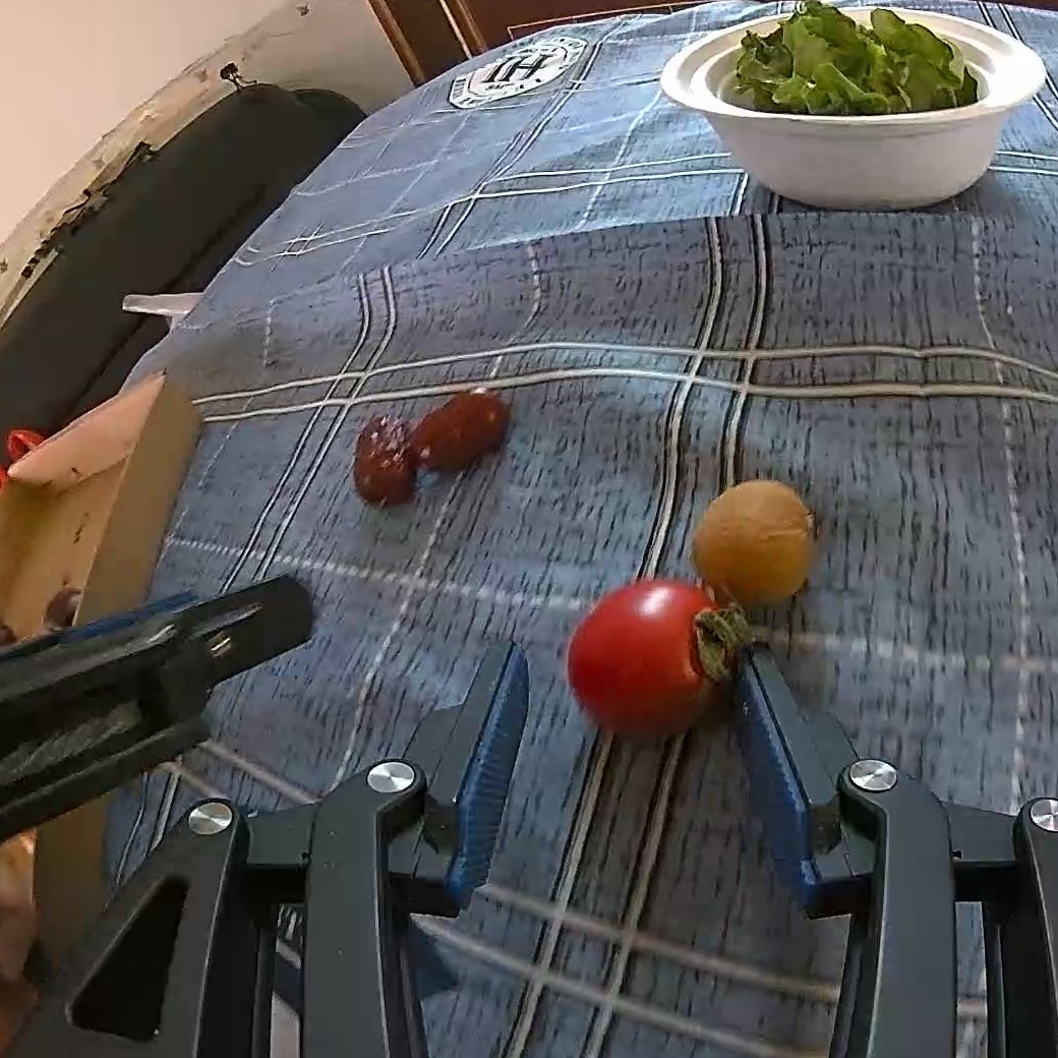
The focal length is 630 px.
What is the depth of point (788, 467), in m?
0.149
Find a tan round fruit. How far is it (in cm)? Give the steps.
Pixel: (755, 533)
Opposite edges: (753, 480), (753, 605)
Span in pixels = 605 - 480 = 125 px
Real span ≈ 2.6 cm
Distance from the camera = focal length · real span / span in pixels = 630 · 2.6 / 125 = 13.1 cm
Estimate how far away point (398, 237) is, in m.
0.306
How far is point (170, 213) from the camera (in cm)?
83.3
